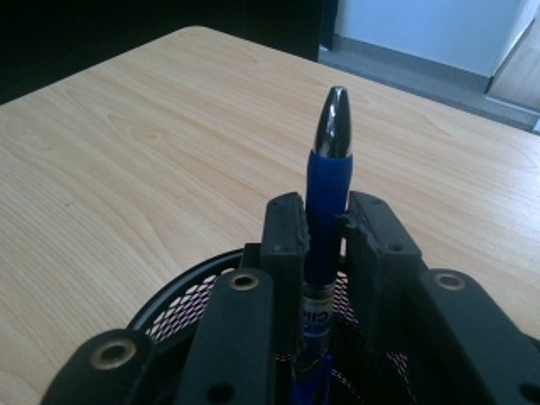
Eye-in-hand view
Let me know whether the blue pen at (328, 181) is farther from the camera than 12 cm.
No.

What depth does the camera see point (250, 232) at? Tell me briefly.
Looks like 25.0 cm.

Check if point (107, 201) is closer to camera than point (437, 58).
Yes.

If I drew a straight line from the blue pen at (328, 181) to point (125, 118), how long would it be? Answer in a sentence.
That's roughly 30.9 cm.

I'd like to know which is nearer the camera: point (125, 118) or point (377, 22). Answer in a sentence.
Point (125, 118) is closer.

